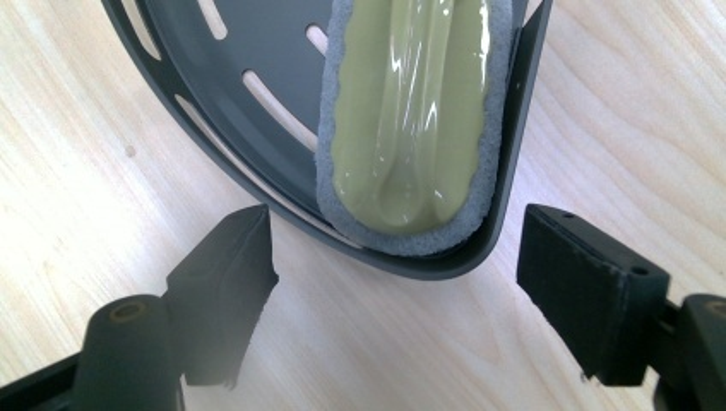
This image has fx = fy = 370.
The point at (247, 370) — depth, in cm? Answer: Maybe 20.2 centimetres.
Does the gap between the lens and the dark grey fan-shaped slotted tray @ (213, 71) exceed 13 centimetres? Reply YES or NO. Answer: YES.
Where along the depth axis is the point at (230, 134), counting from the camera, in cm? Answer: It's roughly 19.4 centimetres from the lens.
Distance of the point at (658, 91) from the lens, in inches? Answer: The depth is 7.0 inches.
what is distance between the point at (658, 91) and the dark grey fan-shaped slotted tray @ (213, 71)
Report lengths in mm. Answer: Somewhere around 221 millimetres.
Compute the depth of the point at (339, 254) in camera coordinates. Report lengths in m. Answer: About 0.193 metres from the camera.
